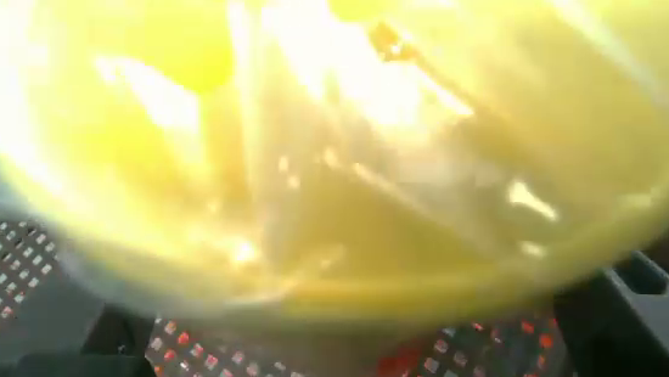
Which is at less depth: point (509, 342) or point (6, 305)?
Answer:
point (509, 342)
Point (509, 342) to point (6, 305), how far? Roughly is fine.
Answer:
30 cm
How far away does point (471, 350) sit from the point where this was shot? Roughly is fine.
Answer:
22 cm
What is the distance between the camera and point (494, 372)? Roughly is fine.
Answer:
21 cm
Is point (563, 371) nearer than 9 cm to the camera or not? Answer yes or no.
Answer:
no
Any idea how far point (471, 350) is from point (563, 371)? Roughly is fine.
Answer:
4 cm
